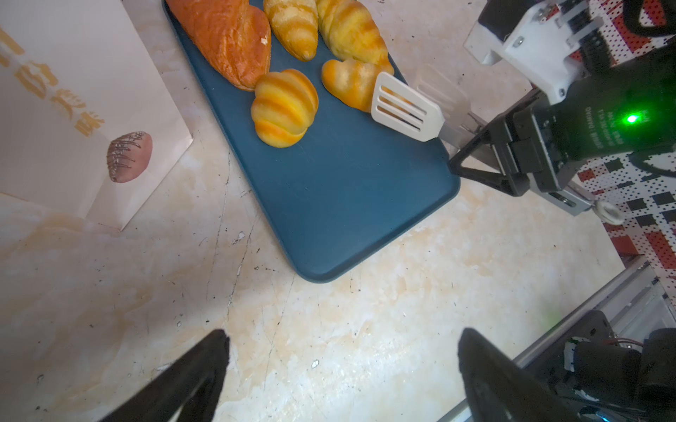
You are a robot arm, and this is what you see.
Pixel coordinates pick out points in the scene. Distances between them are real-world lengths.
**Question:** What's the length of the vector from the point at (x=436, y=350) to the point at (x=154, y=322)?
**Answer:** It's about 29.0 centimeters.

**Question:** Assess if the point at (x=436, y=350) is at a larger distance from the camera than the point at (x=154, y=322). Write 1 for yes and 0 for no.
**Answer:** 1

**Question:** How far off is the point at (x=375, y=39) from whoever took this picture?
**Answer:** Estimated at 32.3 centimeters.

**Question:** How far from the camera would you say the point at (x=154, y=299) is?
**Answer:** Depth: 21.1 centimeters.

**Question:** Depth-wise, the point at (x=437, y=291) or the point at (x=262, y=119): which comes first?
**Answer:** Pretty sure it's the point at (x=262, y=119).

**Question:** Tell me how far it is between the point at (x=437, y=291) and the point at (x=154, y=299).
**Answer:** Around 30.2 centimeters, point to point.

**Question:** Is it more than 20 centimeters from the camera to the point at (x=200, y=38)? Write 1 for yes and 0 for no.
**Answer:** 1

**Question:** Could you work out the distance between the point at (x=200, y=38) and the point at (x=375, y=39)?
**Answer:** Roughly 21.4 centimeters.

